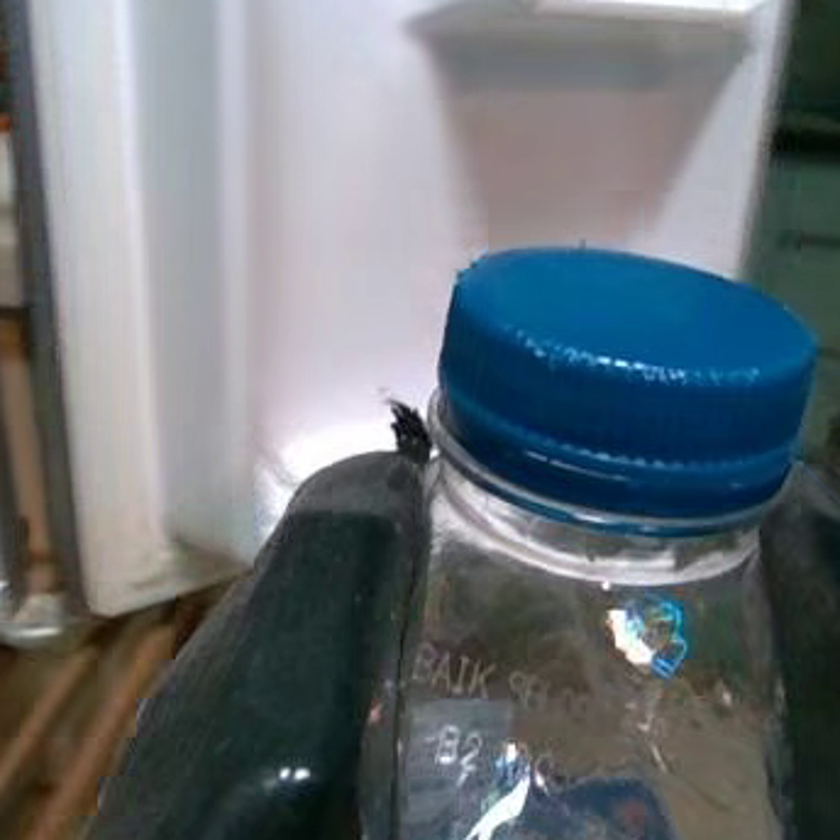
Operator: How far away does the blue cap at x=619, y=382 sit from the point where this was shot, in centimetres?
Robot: 6.8 centimetres
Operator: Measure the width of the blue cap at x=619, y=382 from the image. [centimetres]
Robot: 2.8 centimetres
